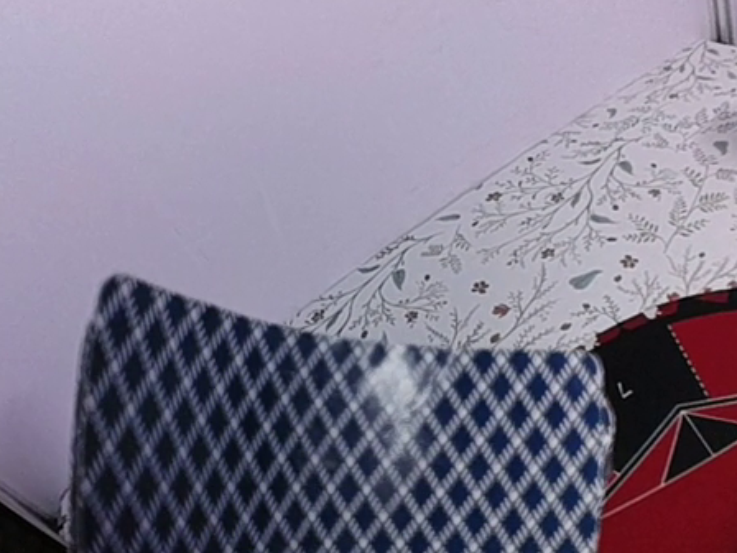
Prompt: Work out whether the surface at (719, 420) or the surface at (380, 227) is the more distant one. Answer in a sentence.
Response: My answer is the surface at (380, 227).

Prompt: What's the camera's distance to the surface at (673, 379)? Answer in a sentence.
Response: It's roughly 14 in from the lens.

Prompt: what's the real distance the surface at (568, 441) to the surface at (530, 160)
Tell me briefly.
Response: Estimated: 25 in.

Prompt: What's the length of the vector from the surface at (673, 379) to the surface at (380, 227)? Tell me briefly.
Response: Roughly 14 in in a straight line.

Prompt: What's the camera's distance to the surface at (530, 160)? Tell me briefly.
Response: Estimated at 26 in.

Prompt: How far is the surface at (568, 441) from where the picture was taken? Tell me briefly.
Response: Depth: 2 in.

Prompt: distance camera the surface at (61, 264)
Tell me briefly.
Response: 18 in, roughly.

